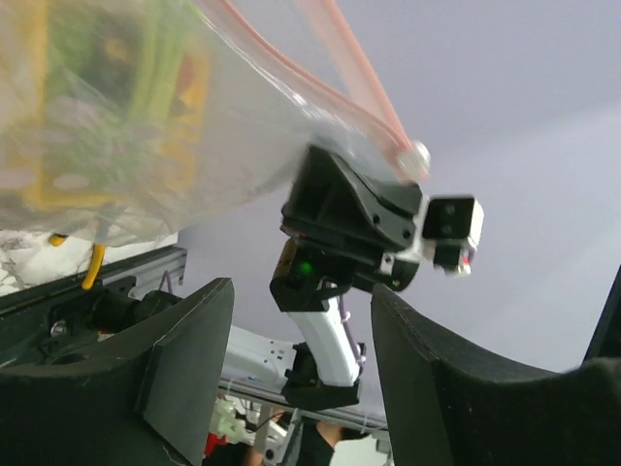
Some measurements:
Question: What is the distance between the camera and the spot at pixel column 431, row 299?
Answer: Somewhere near 82.5 cm.

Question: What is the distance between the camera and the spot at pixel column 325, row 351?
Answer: Somewhere near 43.3 cm.

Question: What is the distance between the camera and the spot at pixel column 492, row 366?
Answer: Somewhere near 6.6 cm.

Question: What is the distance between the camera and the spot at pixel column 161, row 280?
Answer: Somewhere near 83.2 cm.

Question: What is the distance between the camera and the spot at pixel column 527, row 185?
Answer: Somewhere near 75.4 cm.

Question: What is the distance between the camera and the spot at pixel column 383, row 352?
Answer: Somewhere near 11.2 cm.

